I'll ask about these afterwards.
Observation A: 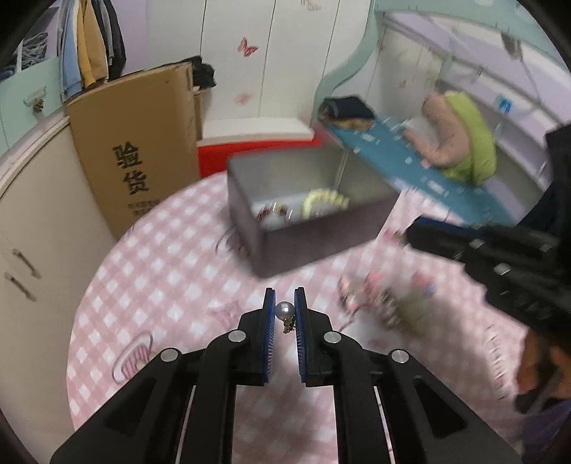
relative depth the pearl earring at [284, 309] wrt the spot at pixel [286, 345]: -3.9 cm
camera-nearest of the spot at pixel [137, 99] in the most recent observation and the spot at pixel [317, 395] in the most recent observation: The spot at pixel [317, 395] in the most recent observation
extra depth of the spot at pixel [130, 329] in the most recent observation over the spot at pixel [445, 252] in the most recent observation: 3.5 cm
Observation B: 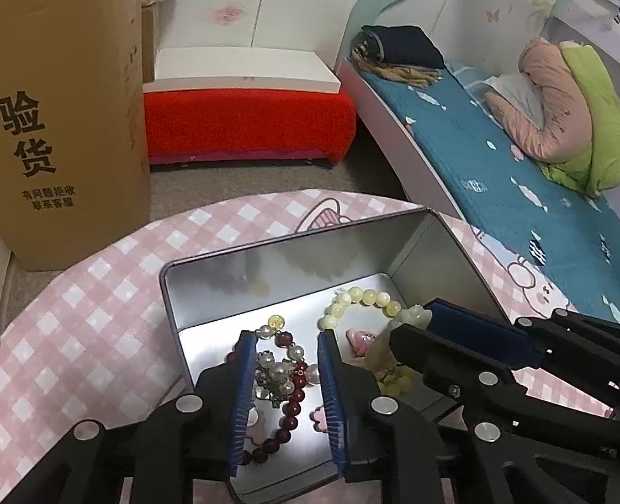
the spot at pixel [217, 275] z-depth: 14.1 cm
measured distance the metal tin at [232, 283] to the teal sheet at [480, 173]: 98.5 cm
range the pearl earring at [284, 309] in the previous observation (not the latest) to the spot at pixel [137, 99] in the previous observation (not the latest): 73.9 cm
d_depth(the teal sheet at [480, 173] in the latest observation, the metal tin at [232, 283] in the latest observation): 77.4 cm
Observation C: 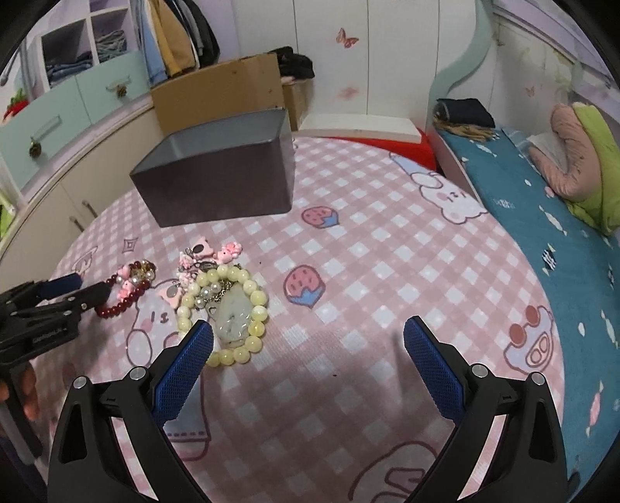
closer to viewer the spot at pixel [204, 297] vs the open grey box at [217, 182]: The spot at pixel [204, 297]
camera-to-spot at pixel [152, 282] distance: 17.2 cm
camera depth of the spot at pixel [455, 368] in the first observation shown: 13.9 cm
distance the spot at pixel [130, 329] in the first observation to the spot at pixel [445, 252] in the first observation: 23.4 cm
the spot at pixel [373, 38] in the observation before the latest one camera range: 107.9 cm
